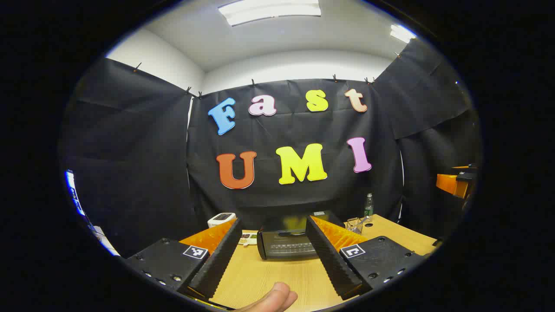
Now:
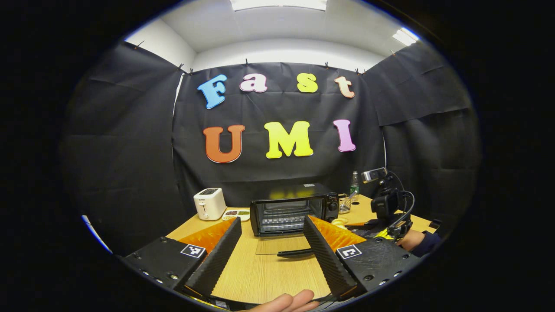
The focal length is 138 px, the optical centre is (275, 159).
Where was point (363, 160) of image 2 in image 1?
[379, 179]
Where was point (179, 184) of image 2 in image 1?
[196, 209]
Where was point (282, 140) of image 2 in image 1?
[295, 165]
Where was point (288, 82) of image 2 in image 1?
[298, 102]
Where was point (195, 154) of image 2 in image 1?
[210, 180]
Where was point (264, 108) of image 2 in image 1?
[274, 132]
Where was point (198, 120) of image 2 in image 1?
[211, 147]
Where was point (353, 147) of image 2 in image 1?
[368, 167]
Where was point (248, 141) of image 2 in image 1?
[261, 168]
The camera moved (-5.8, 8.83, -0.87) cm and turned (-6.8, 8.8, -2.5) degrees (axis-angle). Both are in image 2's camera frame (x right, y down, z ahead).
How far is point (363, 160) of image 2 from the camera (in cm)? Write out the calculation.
Same point in image 1: (379, 179)
Lens distortion: too large to triangulate
Depth ~ 97.6 cm
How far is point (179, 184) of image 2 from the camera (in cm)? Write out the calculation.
Same point in image 1: (196, 209)
Lens distortion: too large to triangulate
Depth ~ 85.1 cm
